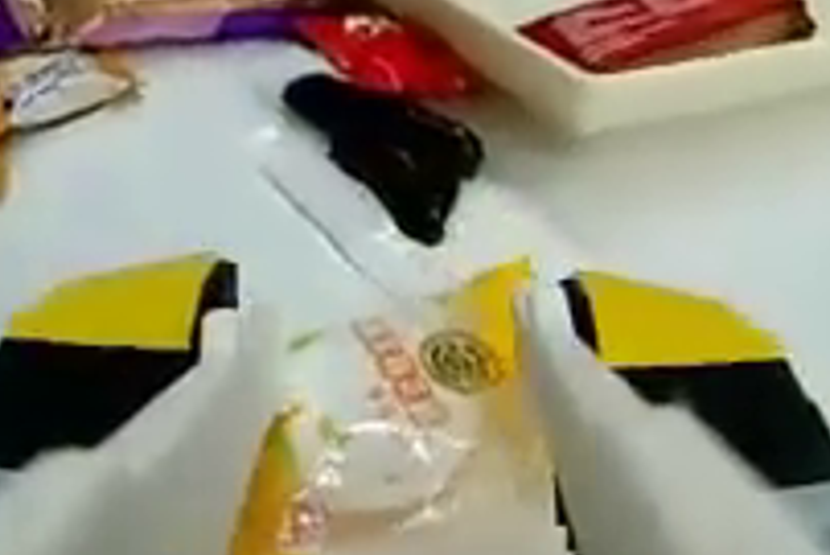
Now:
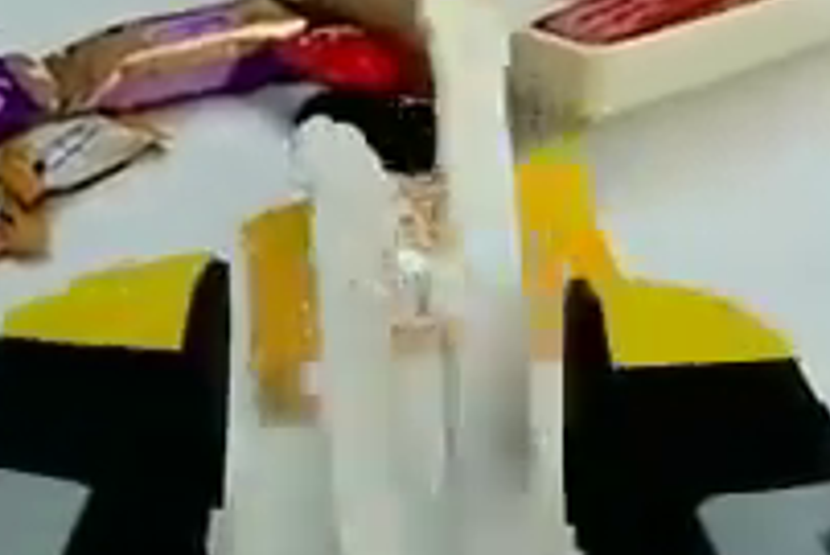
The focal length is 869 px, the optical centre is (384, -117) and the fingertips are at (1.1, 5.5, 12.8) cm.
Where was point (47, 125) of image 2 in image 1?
[25, 56]
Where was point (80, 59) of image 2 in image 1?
out of view
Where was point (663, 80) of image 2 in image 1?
[664, 104]
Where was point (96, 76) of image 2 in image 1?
[82, 10]
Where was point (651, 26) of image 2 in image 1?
[658, 47]
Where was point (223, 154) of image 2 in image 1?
[198, 111]
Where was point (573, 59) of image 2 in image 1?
[567, 80]
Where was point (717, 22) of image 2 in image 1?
[728, 59]
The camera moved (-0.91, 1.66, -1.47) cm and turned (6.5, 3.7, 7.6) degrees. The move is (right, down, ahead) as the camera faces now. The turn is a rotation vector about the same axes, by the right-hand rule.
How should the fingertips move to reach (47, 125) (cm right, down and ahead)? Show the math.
In image 1: (25, 56)
Lens distortion: large, but it mostly cancels out here
Corrected for the turn = (25, 56) rotated by (-6.5, -3.7, -7.6) degrees = (-21, 221)
Disparity in y = 221 - 125 = 96 px
Pixels from centre = 221 - (-117) = 338 px
Depth = (focal length * move down - pixels from centre * move ahead) / disparity = (869 * 1.66 - 338 * (-1.47)) / 96 = (1442.54 - (-496.86)) / 96 = 1939.4 / 96 = 20.2 cm
Right of the camera: about -8.5 cm
Down from the camera: about 6.1 cm
Offset = (right, down, depth) - fingertips = (-8.5, 6.1, 20.2) - (1.1, 5.5, 12.8) = (-9.6, 0.6, 7.4) cm
Would the fingertips close on that exact spot? no
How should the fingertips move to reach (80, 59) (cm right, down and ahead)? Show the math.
In image 1: out of view, so can't triangulate
Estimated depth: about 23.4 cm
Right of the camera: about -8.7 cm
Down from the camera: about 5.0 cm
Offset = (right, down, depth) - fingertips = (-8.7, 5.0, 23.4) - (1.1, 5.5, 12.8) = (-9.8, -0.5, 10.6) cm
Would the fingertips close on that exact spot? no
